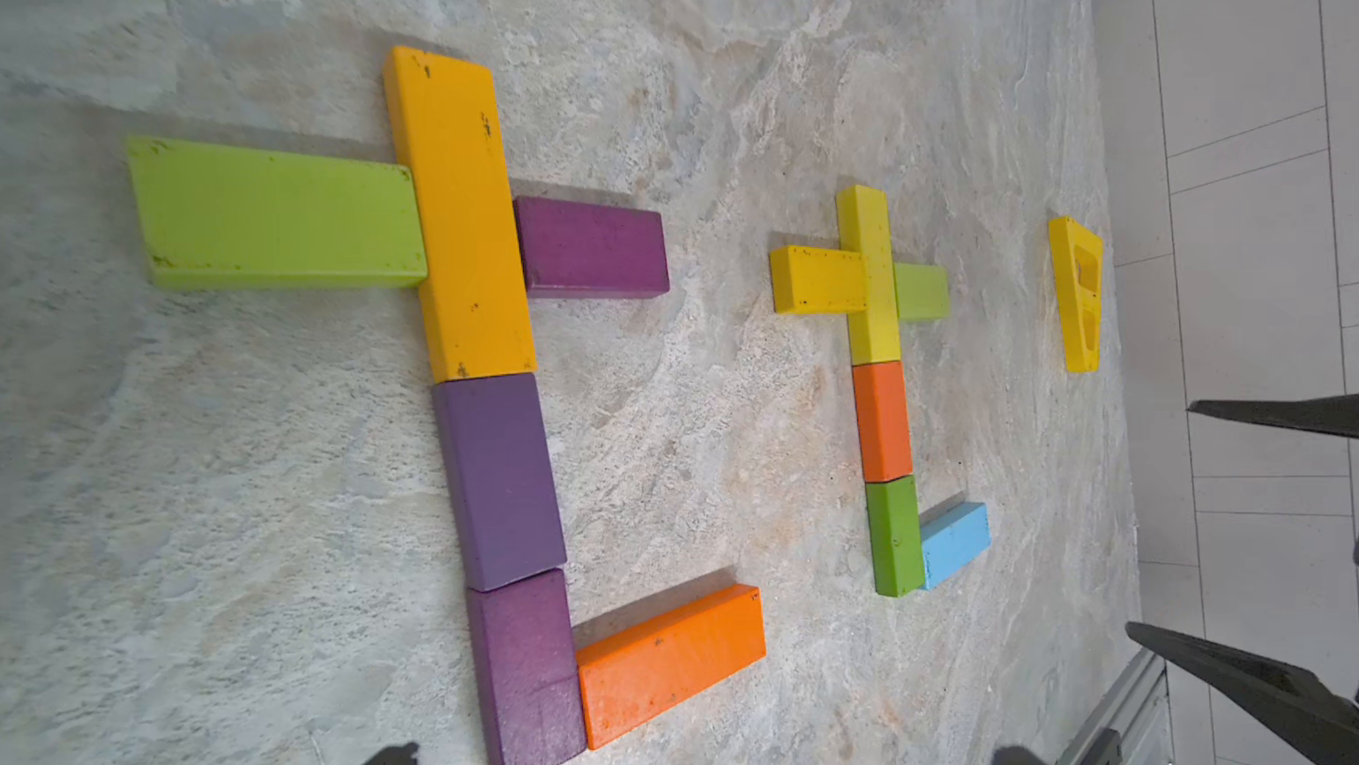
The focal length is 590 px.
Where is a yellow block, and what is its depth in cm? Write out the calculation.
Pixel: (440, 93)
Endpoints: (419, 216), (512, 201)
Apparent size = √((512 - 419)² + (216 - 201)²) = 94 px
Actual size ≈ 2.7 cm
Depth = focal length · actual size / apparent size = 590 · 2.7 / 94 = 16.9 cm
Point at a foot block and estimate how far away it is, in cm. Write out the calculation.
Pixel: (687, 648)
Endpoints: (650, 620), (688, 697)
Apparent size = √((688 - 650)² + (697 - 620)²) = 86 px
Actual size ≈ 3.2 cm
Depth = focal length · actual size / apparent size = 590 · 3.2 / 86 = 22.0 cm
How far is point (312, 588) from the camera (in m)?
0.159
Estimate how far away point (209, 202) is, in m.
0.138
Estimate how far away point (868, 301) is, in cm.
31.6
